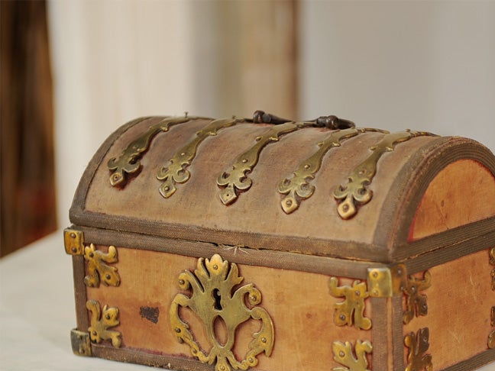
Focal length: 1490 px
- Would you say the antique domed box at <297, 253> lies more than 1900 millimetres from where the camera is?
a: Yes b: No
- b
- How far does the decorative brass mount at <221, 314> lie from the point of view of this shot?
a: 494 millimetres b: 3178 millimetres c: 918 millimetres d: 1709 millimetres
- c
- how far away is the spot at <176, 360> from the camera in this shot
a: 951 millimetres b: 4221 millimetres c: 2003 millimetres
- a
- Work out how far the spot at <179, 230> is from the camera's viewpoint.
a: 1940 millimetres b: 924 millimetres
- b
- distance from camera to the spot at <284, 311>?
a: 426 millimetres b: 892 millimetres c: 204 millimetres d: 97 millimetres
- b
